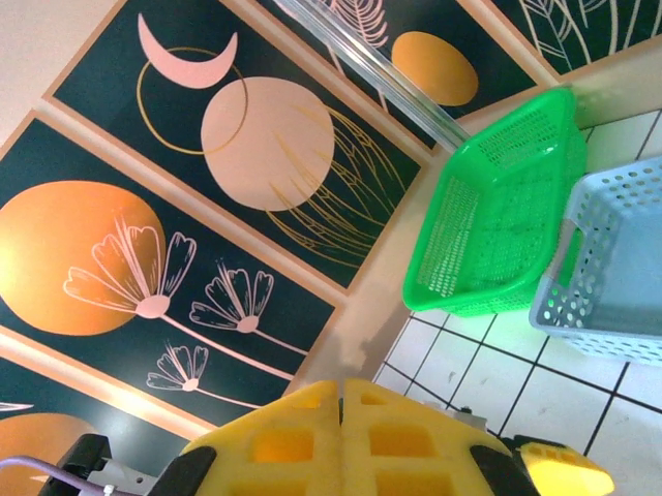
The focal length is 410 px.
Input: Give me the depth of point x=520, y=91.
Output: 681 mm
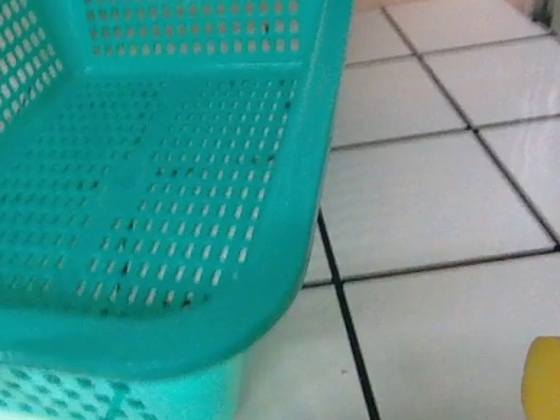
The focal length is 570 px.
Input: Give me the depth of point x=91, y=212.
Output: 307 mm
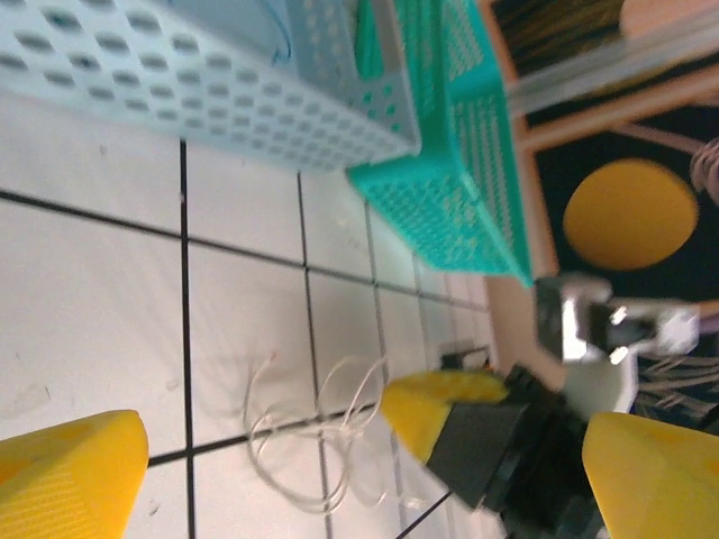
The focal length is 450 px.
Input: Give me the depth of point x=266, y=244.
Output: 272 mm
